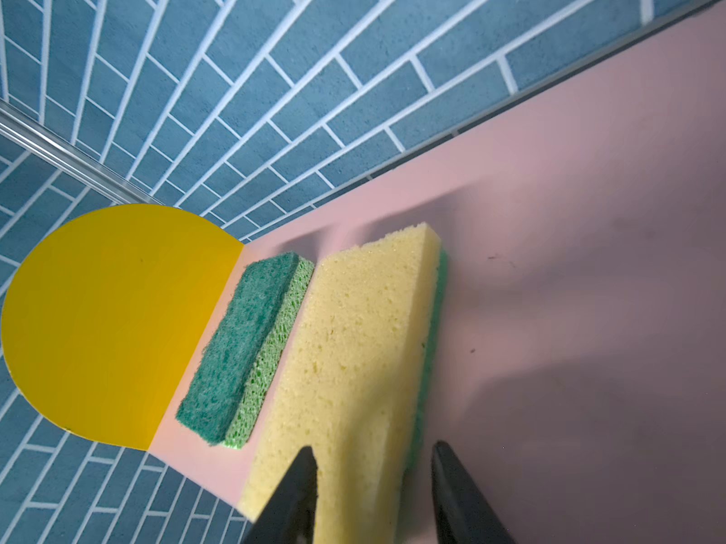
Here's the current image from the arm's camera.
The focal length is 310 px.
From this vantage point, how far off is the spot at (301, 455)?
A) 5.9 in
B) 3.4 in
B
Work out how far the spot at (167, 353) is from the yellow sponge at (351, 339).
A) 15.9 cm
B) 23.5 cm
B
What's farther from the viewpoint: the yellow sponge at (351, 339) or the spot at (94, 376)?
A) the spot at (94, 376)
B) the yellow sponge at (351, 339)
A
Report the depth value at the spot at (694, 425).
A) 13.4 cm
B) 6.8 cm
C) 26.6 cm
B
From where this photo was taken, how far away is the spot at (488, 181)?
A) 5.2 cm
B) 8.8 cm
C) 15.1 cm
C
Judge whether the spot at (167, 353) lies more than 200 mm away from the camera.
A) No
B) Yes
B
